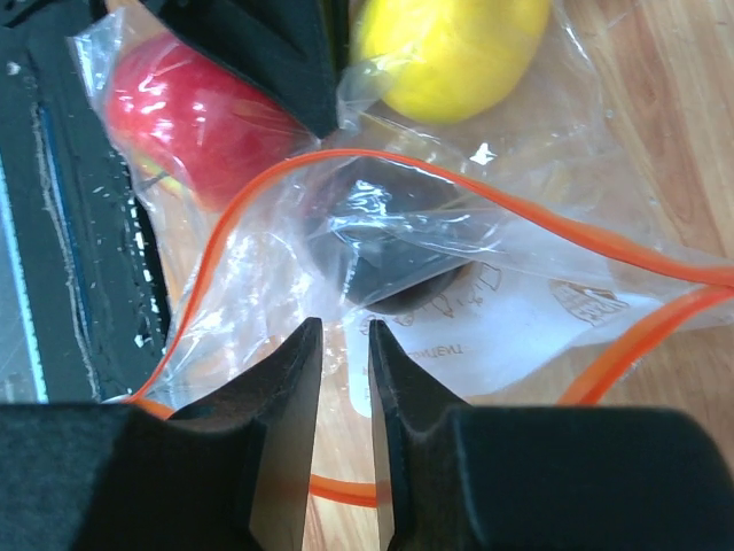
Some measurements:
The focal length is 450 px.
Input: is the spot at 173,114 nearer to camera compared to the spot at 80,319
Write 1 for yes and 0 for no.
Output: 1
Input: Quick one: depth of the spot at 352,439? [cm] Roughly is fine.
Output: about 23cm
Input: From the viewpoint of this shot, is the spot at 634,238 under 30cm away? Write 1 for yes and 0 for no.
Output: 1
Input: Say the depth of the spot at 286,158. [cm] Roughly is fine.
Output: about 20cm
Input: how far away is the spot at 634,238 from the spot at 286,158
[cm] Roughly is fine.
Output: about 15cm
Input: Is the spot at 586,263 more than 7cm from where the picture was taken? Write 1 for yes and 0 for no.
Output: 1
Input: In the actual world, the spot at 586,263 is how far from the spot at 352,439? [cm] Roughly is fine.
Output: about 14cm
